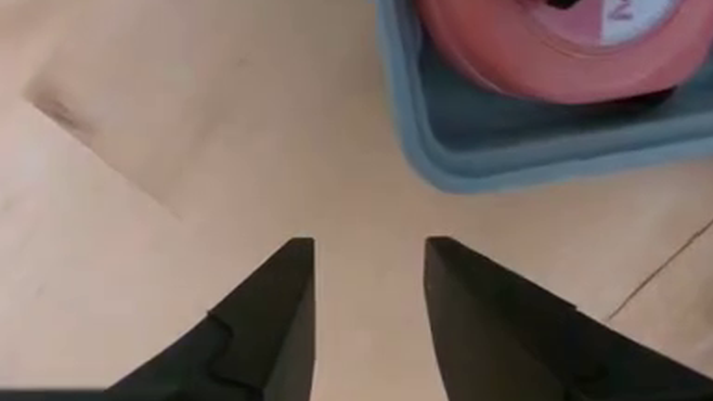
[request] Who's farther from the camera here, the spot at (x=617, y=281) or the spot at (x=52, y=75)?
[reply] My answer is the spot at (x=617, y=281).
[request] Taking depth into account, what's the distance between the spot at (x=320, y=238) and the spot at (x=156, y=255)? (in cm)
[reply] Best guess: 4cm.
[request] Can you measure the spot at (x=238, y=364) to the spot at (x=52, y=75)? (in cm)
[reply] Somewhere around 10cm.
